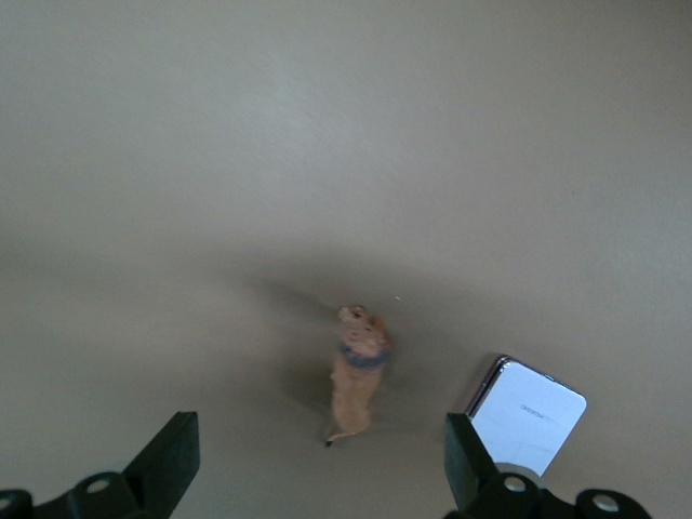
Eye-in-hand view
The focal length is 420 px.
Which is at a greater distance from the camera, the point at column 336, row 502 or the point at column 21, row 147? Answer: point at column 336, row 502
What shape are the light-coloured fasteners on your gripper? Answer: They look round.
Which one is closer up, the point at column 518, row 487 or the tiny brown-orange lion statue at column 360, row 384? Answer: point at column 518, row 487
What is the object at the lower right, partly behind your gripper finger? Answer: It looks like a smartphone lying with its pale, shiny back facing up.
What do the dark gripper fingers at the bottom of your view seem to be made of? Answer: Dark plastic
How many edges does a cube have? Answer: A cube has twelve edges.
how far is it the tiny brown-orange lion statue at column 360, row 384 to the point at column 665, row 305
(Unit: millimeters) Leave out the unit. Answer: 251
